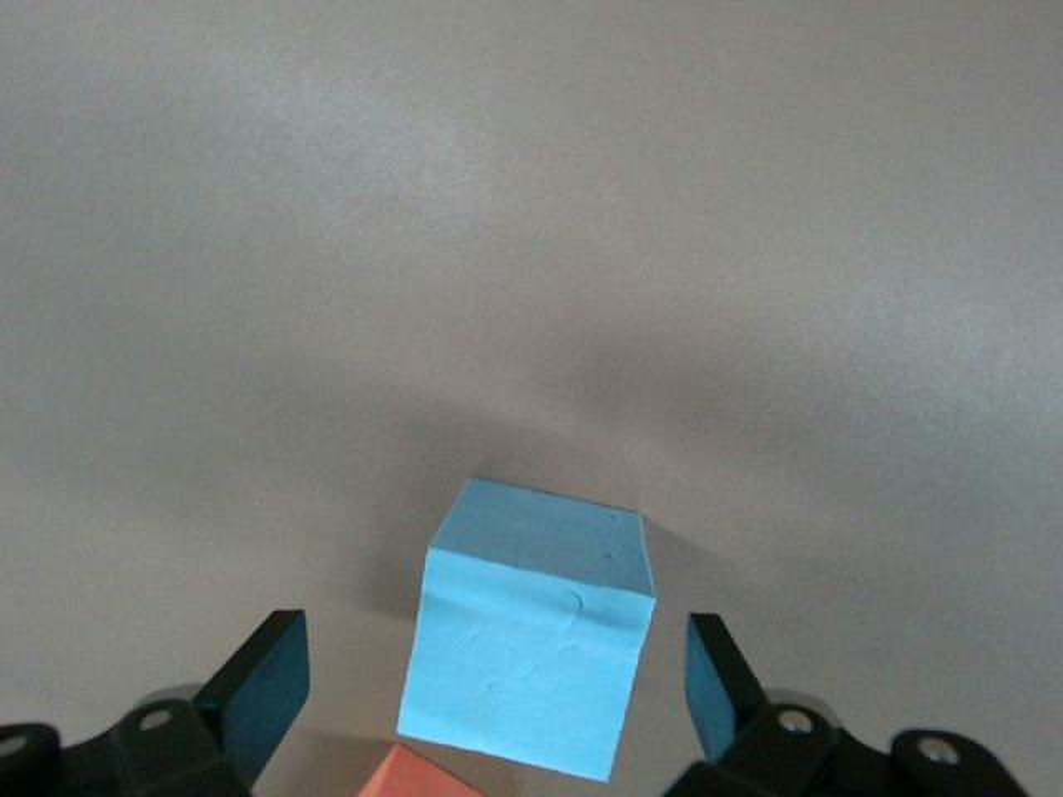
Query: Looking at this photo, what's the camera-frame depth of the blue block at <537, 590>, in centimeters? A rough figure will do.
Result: 17
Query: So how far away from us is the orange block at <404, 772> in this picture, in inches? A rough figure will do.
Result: 10
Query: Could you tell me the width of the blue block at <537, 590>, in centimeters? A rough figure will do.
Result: 6
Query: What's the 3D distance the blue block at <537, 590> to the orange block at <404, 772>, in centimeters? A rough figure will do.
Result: 13
